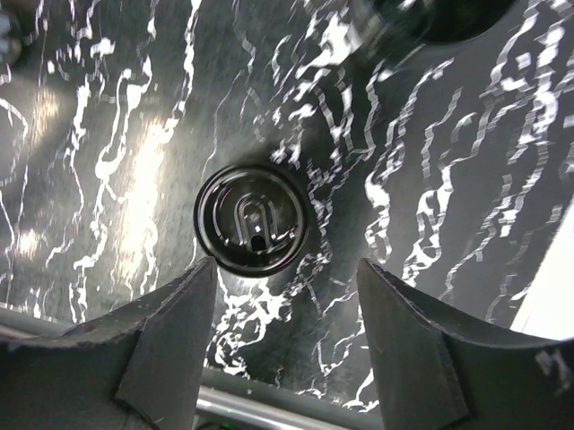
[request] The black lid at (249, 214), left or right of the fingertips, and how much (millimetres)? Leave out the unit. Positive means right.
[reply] -30
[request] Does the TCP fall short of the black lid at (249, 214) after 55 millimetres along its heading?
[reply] Yep
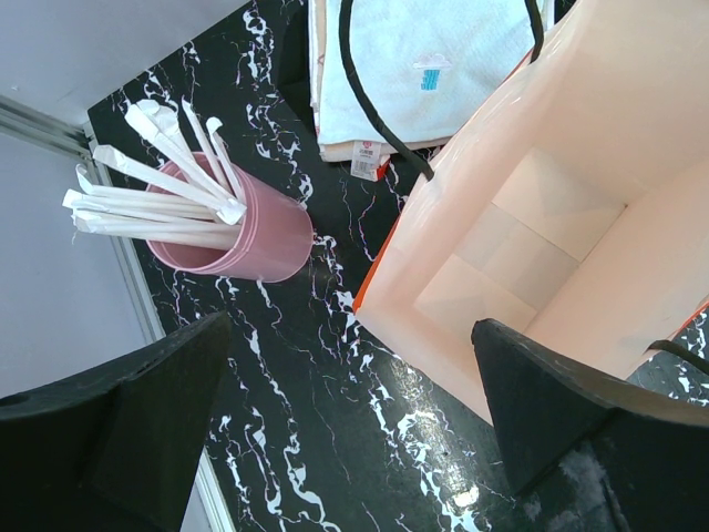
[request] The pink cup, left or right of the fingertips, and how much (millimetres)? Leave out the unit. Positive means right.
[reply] -80
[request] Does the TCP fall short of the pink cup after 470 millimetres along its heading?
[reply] Nope
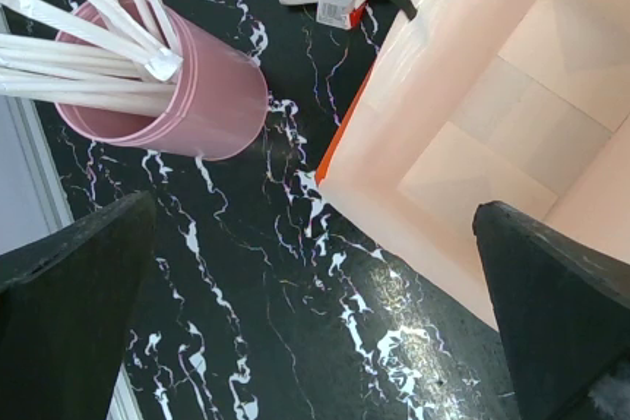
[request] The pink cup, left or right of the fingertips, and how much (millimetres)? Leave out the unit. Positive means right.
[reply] -77
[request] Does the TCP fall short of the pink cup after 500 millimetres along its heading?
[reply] Nope
